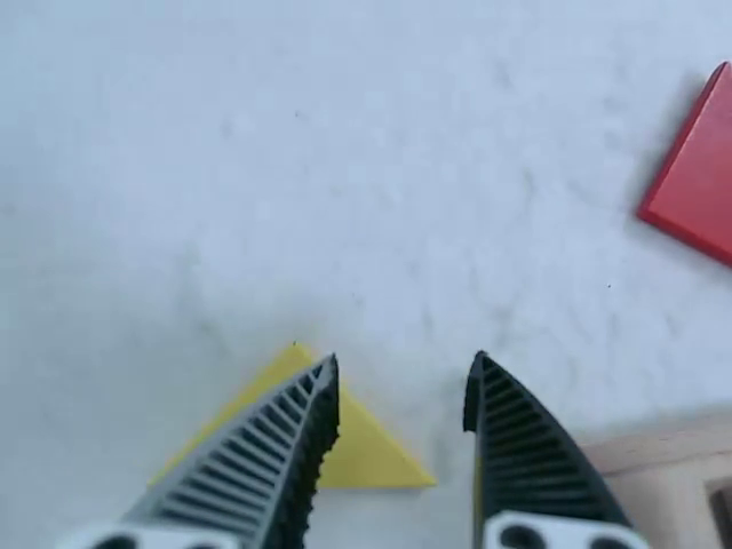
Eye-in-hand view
Compute the depth of point [74, 168] in camera coordinates.
a. 19.7 centimeters
b. 9.4 centimeters
c. 4.5 centimeters
d. 2.1 centimeters
Answer: a
Which is at less depth: point [355, 486] or point [128, 70]?
a. point [355, 486]
b. point [128, 70]
Answer: a
Estimate the distance from the camera to point [366, 126].
a. 19.6 centimeters
b. 34.1 centimeters
c. 59.3 centimeters
Answer: a
